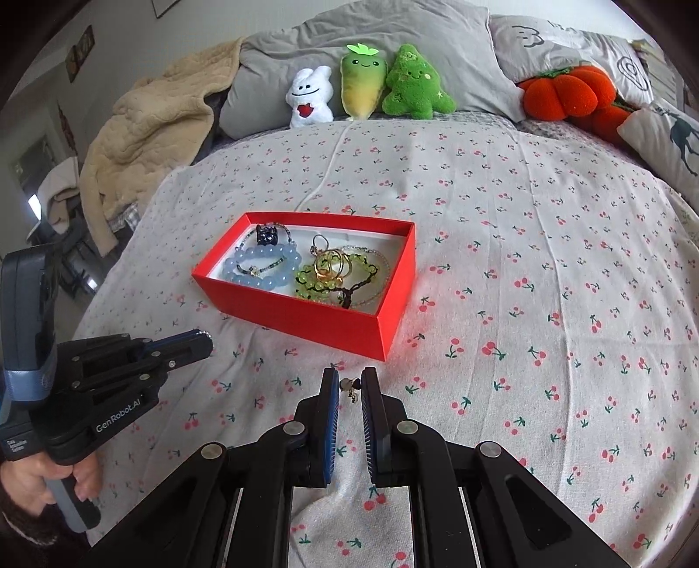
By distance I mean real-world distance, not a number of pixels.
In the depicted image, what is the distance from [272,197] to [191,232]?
0.149 meters

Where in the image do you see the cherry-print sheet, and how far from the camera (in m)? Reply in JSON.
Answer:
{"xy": [545, 270], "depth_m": 0.194}

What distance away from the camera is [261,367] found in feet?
0.651

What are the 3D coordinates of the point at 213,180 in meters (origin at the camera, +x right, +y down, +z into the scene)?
(-0.283, -0.258, 0.456)

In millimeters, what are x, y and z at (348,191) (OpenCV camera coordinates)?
(-4, -145, 318)

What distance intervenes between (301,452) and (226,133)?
3.147 feet

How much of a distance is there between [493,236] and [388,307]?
0.149m

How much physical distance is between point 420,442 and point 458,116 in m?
0.676

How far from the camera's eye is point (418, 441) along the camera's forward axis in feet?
0.231

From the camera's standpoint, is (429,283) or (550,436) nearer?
(550,436)

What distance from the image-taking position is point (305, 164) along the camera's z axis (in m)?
0.384

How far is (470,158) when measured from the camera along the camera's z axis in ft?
0.993

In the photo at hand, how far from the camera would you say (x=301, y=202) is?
324 millimetres

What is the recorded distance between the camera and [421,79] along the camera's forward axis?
39.7 centimetres

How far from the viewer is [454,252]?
22.9cm

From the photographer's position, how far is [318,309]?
16.3cm

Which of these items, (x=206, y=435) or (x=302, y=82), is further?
(x=302, y=82)

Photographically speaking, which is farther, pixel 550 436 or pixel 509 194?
pixel 509 194
